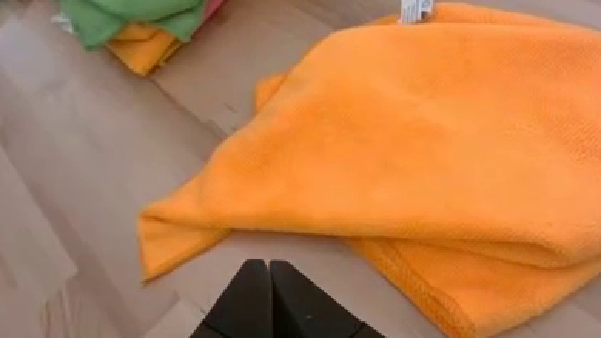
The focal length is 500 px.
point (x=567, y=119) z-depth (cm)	27
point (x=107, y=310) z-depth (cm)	32
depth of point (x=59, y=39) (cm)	49
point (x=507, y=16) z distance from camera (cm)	32
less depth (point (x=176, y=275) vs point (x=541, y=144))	point (x=541, y=144)
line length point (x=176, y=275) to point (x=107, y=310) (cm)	6
